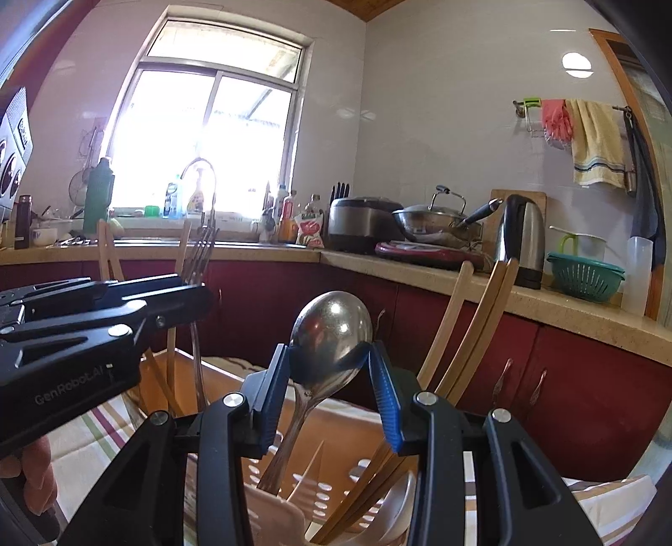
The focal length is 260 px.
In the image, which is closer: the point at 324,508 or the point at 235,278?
the point at 324,508

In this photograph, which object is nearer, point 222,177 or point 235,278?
point 235,278

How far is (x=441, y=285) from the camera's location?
19.95 inches

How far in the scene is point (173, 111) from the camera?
994 mm

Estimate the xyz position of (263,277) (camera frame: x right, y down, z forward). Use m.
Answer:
(-0.202, -0.031, 0.794)

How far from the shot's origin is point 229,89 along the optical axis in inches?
44.43

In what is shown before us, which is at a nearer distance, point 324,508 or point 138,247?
point 324,508

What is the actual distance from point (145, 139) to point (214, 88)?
19.77 inches

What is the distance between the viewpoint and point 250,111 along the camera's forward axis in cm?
125.3

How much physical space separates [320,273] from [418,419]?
84.1 centimetres

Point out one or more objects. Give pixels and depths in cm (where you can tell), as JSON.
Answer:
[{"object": "metal spoon", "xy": [331, 336], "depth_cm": 11.6}, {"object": "fork", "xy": [203, 251]}]

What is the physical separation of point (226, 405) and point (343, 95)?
1.94 meters

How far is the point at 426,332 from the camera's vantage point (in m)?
0.55

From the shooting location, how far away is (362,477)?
0.354 ft

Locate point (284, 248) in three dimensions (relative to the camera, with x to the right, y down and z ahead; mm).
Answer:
(-149, -133, 858)

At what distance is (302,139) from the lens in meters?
1.36

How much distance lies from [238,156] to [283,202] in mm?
448

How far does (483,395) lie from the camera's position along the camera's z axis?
1.356 feet
